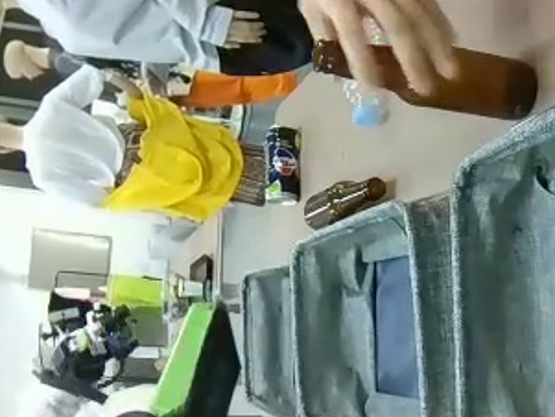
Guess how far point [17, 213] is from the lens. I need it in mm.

Point [17, 213] sits about 5660 mm away.

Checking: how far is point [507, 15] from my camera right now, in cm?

Its depth is about 57.3 cm.

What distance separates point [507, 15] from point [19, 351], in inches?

It comes to 215.3 in.

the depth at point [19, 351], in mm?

Depth: 5285 mm.

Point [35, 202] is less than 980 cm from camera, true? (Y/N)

Y

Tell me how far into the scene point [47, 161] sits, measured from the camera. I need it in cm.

That's 257.1 cm.

